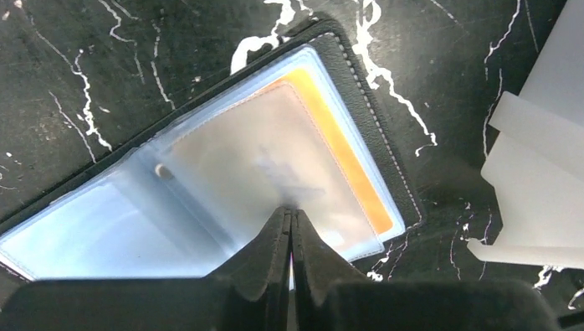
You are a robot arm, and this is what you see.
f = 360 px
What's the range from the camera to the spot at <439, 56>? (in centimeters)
13.4 centimeters
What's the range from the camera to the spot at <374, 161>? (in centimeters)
14.9 centimeters
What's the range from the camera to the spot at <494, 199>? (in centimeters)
17.6 centimeters
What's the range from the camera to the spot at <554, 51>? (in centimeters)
13.3 centimeters
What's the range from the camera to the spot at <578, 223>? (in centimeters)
11.2 centimeters
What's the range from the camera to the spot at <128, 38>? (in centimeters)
11.3 centimeters
